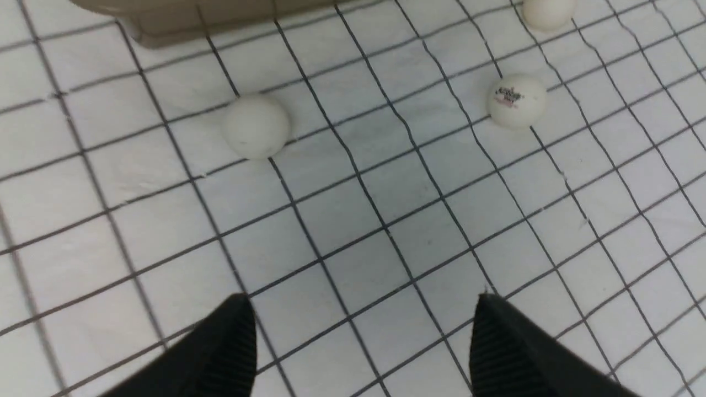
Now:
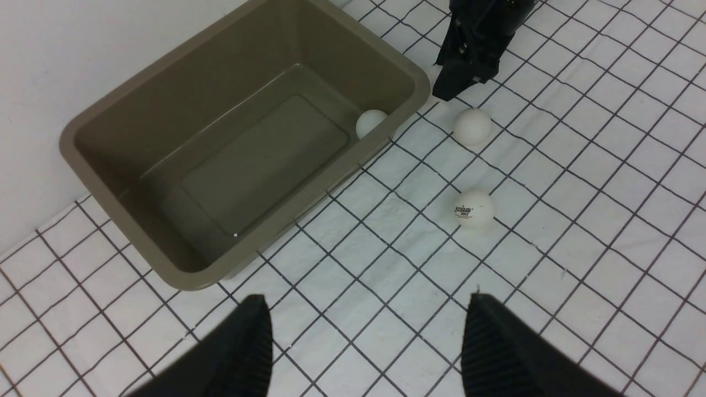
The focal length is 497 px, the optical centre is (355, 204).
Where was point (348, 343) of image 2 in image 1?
[289, 203]
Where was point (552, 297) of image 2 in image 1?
[562, 244]
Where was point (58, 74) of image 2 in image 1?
out of view
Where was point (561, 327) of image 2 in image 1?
[560, 284]
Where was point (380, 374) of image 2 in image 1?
[317, 259]
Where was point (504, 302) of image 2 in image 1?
[504, 229]
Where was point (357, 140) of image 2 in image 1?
out of view
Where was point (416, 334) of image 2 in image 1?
[382, 226]
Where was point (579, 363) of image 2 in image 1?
[563, 332]
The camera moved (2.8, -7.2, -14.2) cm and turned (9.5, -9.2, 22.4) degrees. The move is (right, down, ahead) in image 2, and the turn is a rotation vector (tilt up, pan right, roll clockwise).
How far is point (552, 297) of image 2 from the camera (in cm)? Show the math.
In image 1: (562, 244)
Lens distortion: small
Without the rotation = (562, 244) rotated by (-9.5, 9.2, -22.4) degrees = (682, 226)
Parallax in x = 682 - 552 = 130 px
Pixels from centre = 682 - 355 = 327 px
Depth = (focal length × move right - pixels from centre × move ahead) / parallax = (497 × 2.8 - 327 × (-14.2)) / 130 = (1391.6 - (-4643.4)) / 130 = 6035 / 130 = 46.4 cm
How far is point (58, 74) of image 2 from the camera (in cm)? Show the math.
In image 1: out of view, so can't triangulate
Depth ≈ 45.0 cm
